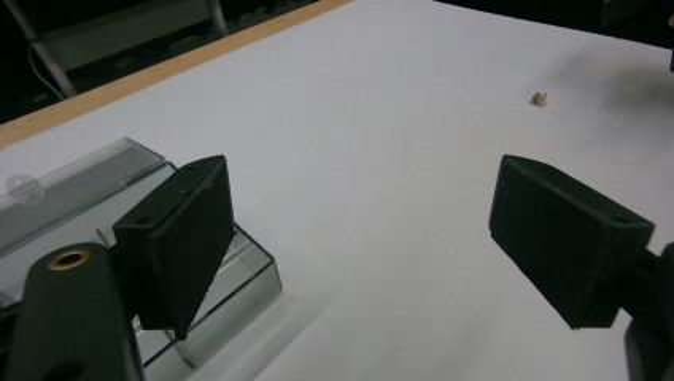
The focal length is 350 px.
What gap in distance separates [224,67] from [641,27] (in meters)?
0.551

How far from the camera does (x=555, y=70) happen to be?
402mm

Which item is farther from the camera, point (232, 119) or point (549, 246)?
point (232, 119)

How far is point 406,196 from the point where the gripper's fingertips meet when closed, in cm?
17.0

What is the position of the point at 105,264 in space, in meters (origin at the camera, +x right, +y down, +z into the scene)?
(-0.043, 0.014, 0.064)

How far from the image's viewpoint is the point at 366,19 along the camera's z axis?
559 mm

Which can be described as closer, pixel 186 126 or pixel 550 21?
pixel 186 126

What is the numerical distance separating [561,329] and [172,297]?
212 millimetres

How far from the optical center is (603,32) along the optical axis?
486 mm

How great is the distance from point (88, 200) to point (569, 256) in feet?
0.851

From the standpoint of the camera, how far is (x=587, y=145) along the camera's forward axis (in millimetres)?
307

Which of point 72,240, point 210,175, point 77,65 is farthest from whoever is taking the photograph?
point 77,65

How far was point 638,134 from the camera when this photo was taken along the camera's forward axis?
0.312 metres

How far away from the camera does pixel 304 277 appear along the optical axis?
0.230 meters

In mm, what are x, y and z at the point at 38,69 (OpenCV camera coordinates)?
(-1249, -511, 1434)

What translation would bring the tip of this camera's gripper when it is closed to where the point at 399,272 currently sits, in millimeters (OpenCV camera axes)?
(31, 52, 116)

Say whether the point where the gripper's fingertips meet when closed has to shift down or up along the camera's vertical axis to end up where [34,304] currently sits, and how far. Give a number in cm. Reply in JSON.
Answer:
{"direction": "down", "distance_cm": 1.6}

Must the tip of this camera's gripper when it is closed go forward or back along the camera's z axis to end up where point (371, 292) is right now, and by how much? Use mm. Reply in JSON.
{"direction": "forward", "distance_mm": 107}

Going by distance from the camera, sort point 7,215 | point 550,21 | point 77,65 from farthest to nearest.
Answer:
point 77,65, point 550,21, point 7,215

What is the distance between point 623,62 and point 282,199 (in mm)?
433

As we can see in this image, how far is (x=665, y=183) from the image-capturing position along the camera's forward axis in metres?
0.268

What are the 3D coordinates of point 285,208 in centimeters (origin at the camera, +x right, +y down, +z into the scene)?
(-4.1, 1.4, 27.4)

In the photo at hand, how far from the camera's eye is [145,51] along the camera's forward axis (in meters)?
1.791

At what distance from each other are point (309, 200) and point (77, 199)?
0.196m

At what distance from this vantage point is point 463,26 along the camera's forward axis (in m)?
0.514

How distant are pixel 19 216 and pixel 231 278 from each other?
19.8 cm

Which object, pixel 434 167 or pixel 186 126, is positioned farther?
pixel 186 126
